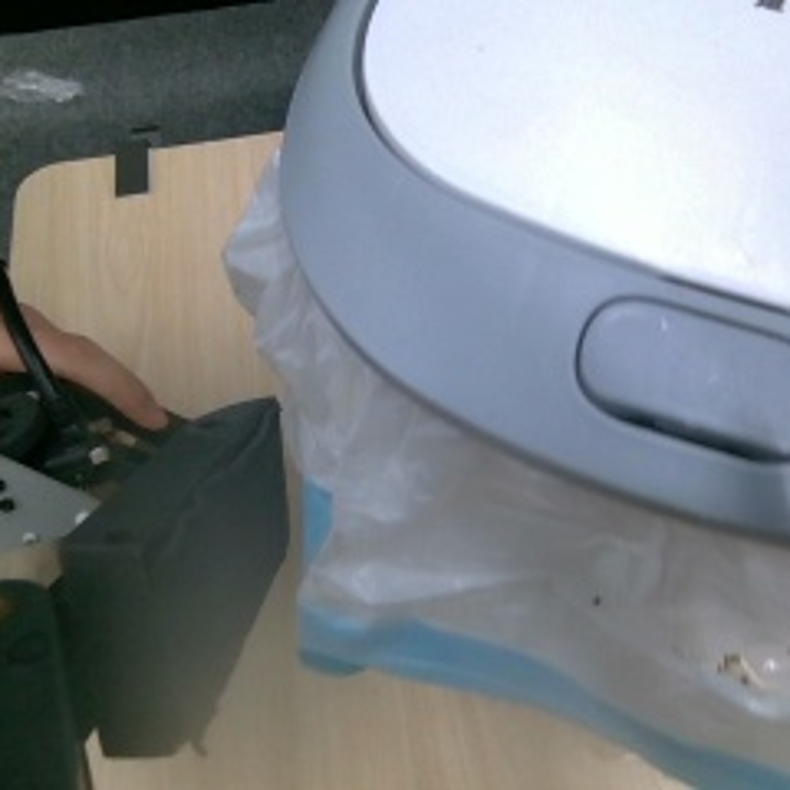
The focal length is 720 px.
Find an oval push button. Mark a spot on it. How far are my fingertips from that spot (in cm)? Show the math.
Where the fingertips would meet: at (538, 449), depth ≈ 11.2 cm
Oval push button: at (702, 376), depth ≈ 11.4 cm
Forward = object depth − fingertip depth = 11.4 − 11.2 = 0.2 cm
Right of the fingertips ≈ 2.6 cm
Down from the fingertips ≈ -1.1 cm
Total distance = √(forward² + right² + down²) = √(0.2² + 2.6² + (-1.1)²) = 2.8 cm
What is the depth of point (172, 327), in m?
0.406
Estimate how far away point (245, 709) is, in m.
0.318
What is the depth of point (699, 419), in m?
0.112
